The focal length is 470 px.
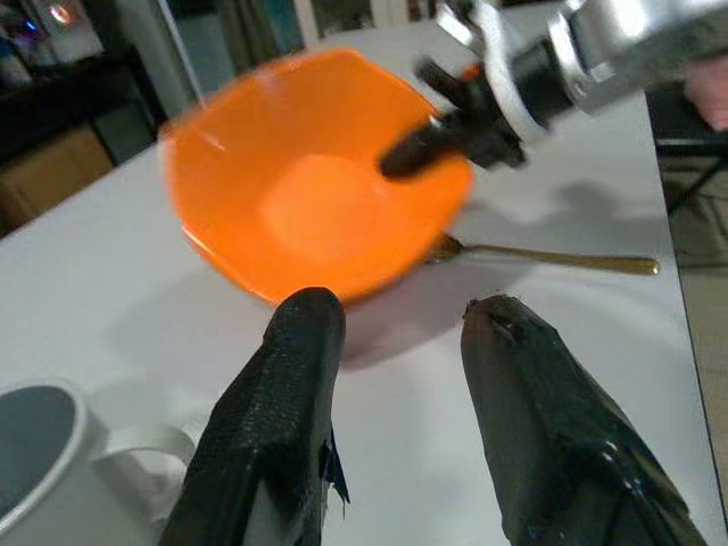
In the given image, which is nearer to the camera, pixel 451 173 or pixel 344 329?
pixel 344 329

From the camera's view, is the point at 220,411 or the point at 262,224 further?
the point at 262,224

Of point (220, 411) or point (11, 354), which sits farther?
point (11, 354)

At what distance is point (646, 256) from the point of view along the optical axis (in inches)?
12.35

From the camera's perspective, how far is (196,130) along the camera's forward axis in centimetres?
32.2

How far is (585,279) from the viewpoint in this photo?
308 mm

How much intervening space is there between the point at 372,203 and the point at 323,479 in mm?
293

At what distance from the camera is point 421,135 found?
303 mm

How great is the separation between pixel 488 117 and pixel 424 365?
0.498 feet

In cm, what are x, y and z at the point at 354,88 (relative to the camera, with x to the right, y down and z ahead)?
(-1.1, -14.0, 34.5)

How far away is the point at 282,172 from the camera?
1.187 ft

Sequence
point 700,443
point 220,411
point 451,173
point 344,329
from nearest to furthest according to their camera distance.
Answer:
point 220,411 < point 344,329 < point 700,443 < point 451,173

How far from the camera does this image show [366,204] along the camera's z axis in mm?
349

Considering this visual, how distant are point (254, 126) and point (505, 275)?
8.46 inches

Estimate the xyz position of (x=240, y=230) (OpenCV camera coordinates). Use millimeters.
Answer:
(-90, -31, 326)

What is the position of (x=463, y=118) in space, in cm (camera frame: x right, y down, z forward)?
(5.8, -9.6, 28.3)

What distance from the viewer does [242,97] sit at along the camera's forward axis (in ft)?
1.103

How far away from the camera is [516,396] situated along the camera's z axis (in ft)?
0.227

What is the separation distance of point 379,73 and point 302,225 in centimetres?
12.4

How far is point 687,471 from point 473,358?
18.2 cm

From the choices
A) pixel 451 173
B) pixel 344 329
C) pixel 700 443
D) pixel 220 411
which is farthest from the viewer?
pixel 451 173

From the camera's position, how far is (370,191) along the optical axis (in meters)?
0.353

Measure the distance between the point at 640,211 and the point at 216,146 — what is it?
0.322 m
